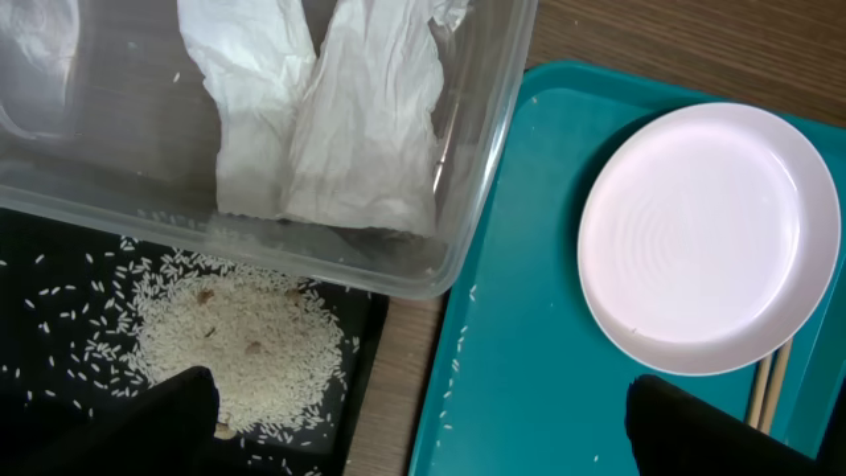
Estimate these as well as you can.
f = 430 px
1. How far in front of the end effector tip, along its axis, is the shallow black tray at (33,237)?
To be level with the shallow black tray at (33,237), the gripper must still advance 17.8 cm.
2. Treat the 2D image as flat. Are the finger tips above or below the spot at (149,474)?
The finger tips appear above the spot at (149,474) in the 2D image.
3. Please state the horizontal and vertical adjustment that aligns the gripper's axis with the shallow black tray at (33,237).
In the gripper's frame, pointing the fingers straight at the shallow black tray at (33,237) calls for a shift of 25.5 cm to the left and 4.9 cm down.
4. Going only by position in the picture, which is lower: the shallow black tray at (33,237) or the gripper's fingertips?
The gripper's fingertips are lower in the picture.
